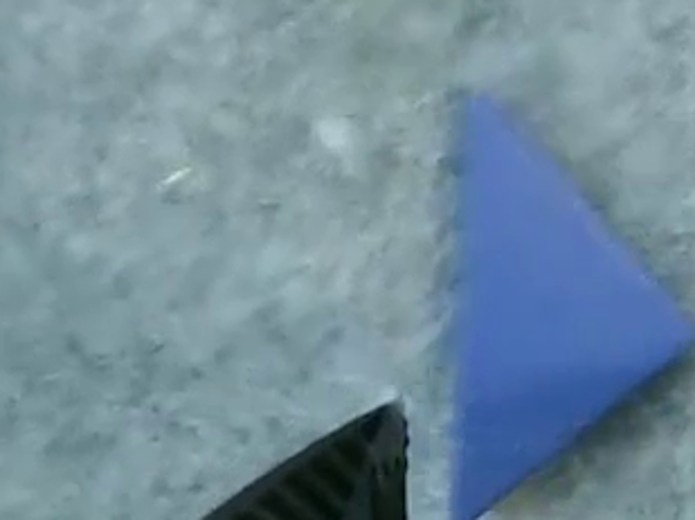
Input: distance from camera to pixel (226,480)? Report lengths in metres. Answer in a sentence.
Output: It's roughly 0.178 m from the lens.
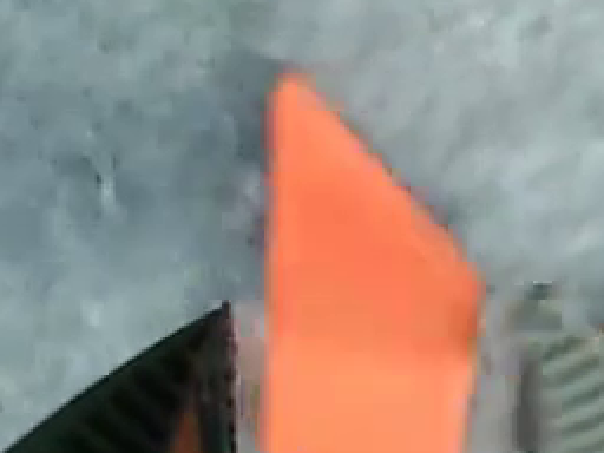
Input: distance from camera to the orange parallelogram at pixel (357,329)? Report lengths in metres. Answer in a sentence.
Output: It's roughly 0.128 m from the lens.
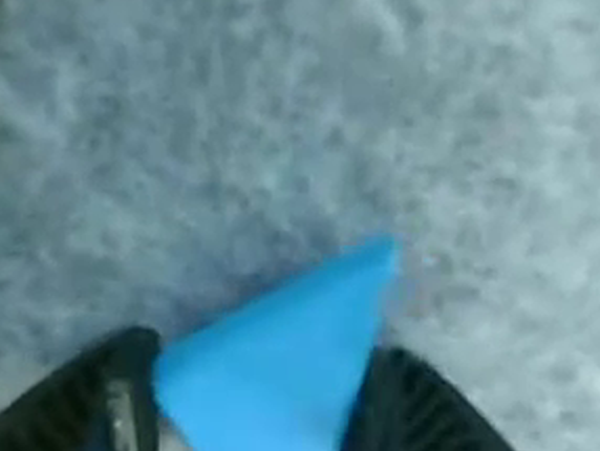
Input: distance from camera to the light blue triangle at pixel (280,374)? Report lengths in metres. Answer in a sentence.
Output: It's roughly 0.107 m from the lens.
